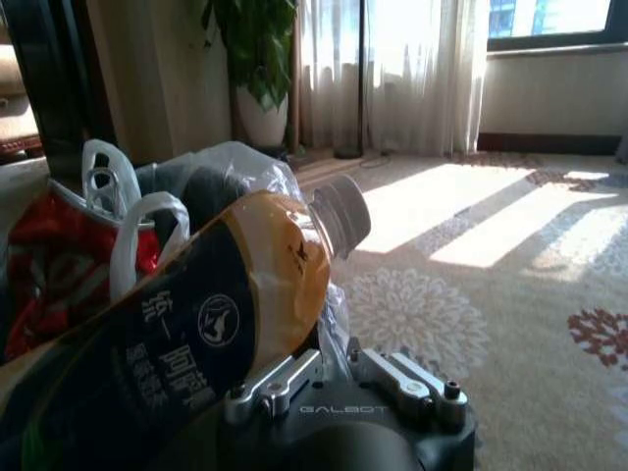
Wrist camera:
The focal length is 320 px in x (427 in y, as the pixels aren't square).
1. From where this photo was taken, how far away is the spot at pixel [603, 254]?
around 1.05 metres
2. From where this photo was taken, how far away is the spot at pixel [309, 22]?
around 2.34 metres
3. From where this photo was taken, how far away is the spot at pixel [189, 133]?
around 2.02 metres
4. From where this photo was taken, how far away is the spot at pixel [288, 138]?
around 2.40 metres
5. From where this photo was taken, how far away is the spot at pixel [138, 147]?
around 1.98 metres
6. From where this photo was taken, how far away is the spot at pixel [397, 65]?
around 2.18 metres
